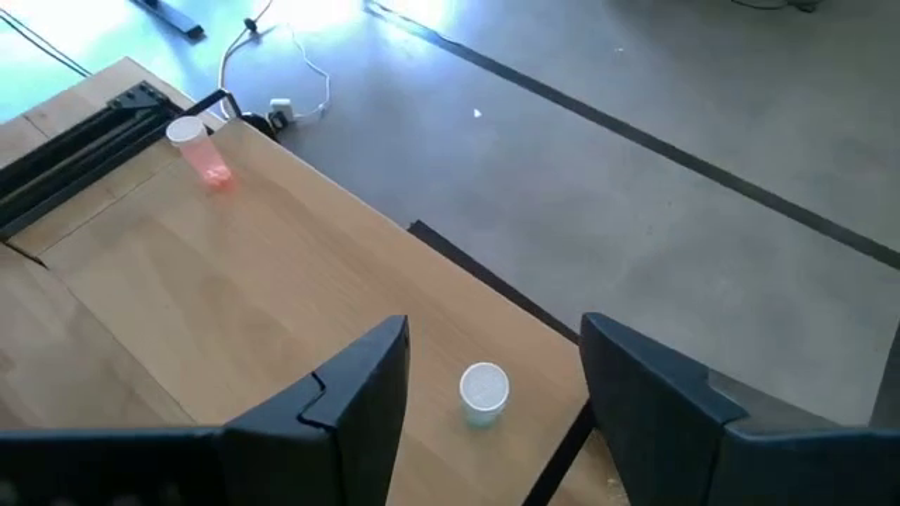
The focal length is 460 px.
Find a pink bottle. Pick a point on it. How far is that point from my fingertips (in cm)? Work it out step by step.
Where the fingertips would meet: at (504, 331), depth ~ 10.9 cm
Pink bottle: at (186, 131), depth ~ 34.0 cm
Ahead = object depth - fingertip depth = 34.0 - 10.9 = 23.1 cm
Right of the fingertips ~ -21.7 cm
Down from the fingertips ~ -11.1 cm
Straight-line distance = sqrt(ahead**2 + right**2 + down**2) = sqrt(23.1**2 + (-21.7)**2 + (-11.1)**2) = 33.6 cm
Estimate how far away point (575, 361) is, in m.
0.32
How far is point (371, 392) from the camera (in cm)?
7.2
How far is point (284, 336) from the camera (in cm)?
32.2
